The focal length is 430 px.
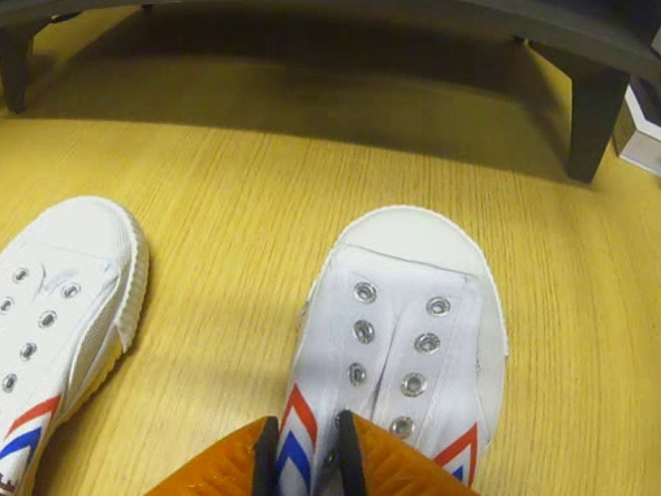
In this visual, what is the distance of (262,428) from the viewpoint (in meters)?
0.129

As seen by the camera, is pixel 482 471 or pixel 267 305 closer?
pixel 482 471

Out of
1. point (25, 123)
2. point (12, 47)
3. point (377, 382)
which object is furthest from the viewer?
point (25, 123)

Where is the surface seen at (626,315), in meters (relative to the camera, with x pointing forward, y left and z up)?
(0.191, -0.170, -0.043)

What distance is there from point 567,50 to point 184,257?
0.227 meters

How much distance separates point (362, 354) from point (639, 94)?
1.263 ft

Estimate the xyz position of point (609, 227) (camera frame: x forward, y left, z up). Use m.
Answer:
(0.229, -0.184, 0.016)

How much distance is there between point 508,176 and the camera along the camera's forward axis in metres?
0.248

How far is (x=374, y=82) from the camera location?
0.985 feet

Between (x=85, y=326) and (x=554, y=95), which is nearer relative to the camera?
(x=85, y=326)

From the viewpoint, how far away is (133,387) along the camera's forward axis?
157 mm

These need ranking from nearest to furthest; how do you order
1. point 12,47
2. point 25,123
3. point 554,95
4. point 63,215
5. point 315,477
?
point 315,477 → point 63,215 → point 12,47 → point 25,123 → point 554,95

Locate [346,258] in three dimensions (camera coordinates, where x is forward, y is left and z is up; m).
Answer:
(0.156, -0.006, -0.004)

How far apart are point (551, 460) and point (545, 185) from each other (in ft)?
0.619

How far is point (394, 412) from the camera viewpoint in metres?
0.132

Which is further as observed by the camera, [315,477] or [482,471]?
[482,471]

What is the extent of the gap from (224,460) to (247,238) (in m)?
0.127

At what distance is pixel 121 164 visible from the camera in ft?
0.772

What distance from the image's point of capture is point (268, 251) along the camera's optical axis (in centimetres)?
20.4

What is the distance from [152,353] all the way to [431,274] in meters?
0.125

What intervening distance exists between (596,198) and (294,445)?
0.840 feet

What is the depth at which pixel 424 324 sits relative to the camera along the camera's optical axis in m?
0.147

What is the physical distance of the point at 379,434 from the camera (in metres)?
0.119
